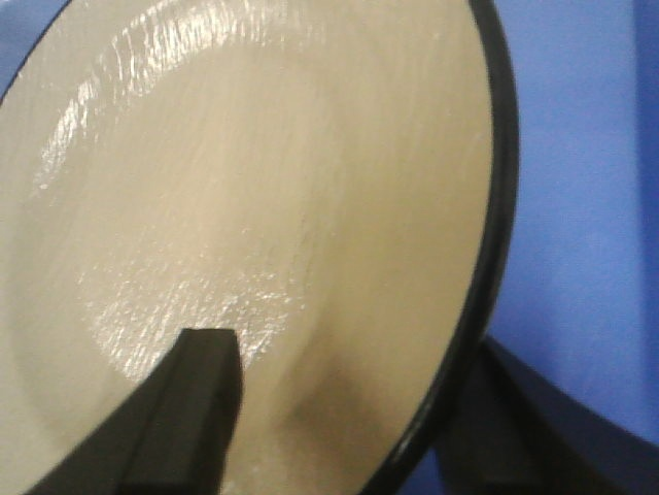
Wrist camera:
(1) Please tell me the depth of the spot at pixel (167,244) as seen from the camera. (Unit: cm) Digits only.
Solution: 18.5
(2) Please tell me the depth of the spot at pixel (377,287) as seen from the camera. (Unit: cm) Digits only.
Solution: 12.3
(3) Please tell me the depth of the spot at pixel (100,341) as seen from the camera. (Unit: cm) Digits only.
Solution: 19.1
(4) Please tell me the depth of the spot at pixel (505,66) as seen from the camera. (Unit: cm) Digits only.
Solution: 10.1
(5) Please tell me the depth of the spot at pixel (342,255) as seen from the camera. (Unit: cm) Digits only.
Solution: 14.0
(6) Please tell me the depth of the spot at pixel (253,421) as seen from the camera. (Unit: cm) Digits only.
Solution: 13.4
